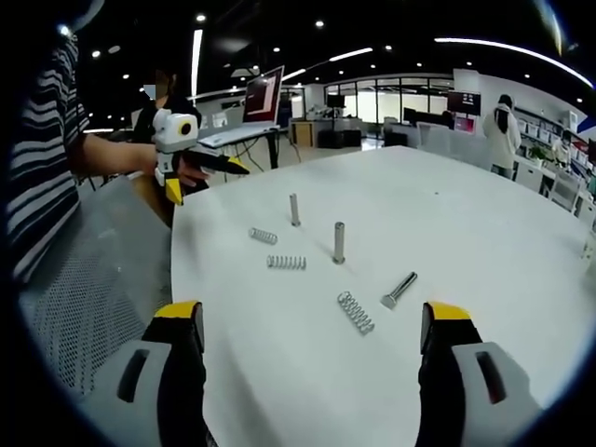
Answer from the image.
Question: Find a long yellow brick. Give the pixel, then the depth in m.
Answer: I can't answer that: there isn't a long yellow brick in the photo.

Question: Is the spot at (181, 221) farther from the camera than the spot at (158, 289), or is it the other way around?
Answer: Of the pair the spot at (181, 221) and the spot at (158, 289), the one farther out is the spot at (181, 221).

Question: Point to a spring.
Answer: (354, 312)

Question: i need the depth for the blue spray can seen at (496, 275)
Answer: I can't tell, because I don't see any blue spray can.

